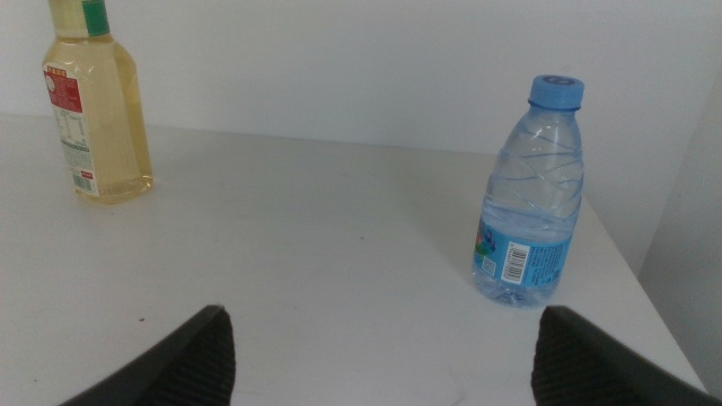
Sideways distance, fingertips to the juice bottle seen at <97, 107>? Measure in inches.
Left 9.0 in

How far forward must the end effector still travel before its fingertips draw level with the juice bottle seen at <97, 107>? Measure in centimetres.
About 33.1 cm

